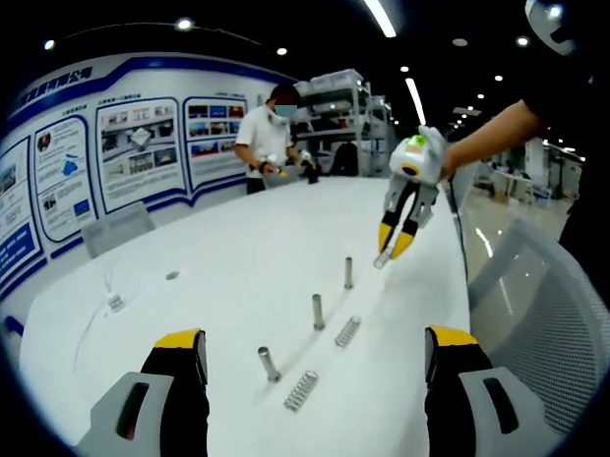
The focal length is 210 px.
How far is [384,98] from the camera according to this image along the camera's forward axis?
9.131 feet

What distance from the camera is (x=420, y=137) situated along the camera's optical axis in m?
0.24

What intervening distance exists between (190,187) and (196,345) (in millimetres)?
2383

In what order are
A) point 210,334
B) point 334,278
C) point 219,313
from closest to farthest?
point 210,334
point 219,313
point 334,278

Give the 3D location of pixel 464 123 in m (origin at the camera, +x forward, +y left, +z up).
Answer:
(4.153, -4.601, 3.123)

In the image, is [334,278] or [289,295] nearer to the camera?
[289,295]

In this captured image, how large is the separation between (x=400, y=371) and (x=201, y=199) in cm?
246.4

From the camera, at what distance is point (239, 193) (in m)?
2.65

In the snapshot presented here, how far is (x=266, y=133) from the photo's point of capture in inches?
57.43

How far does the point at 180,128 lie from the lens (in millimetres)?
1775

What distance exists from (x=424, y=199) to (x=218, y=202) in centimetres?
248.8

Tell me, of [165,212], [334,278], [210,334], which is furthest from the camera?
[165,212]

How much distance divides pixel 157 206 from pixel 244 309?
2049mm

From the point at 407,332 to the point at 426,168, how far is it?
226 mm

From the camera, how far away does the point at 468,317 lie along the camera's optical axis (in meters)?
0.23

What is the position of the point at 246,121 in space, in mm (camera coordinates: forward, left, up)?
(1393, 448, 814)

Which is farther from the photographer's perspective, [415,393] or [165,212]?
[165,212]

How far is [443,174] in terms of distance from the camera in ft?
0.90

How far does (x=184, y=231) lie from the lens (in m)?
0.76

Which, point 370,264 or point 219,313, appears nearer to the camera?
point 219,313

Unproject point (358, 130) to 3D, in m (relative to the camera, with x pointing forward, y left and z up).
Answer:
(2.004, -0.564, 1.055)

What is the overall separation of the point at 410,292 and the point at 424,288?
0.03 m

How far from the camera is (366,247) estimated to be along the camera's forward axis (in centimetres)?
49.9
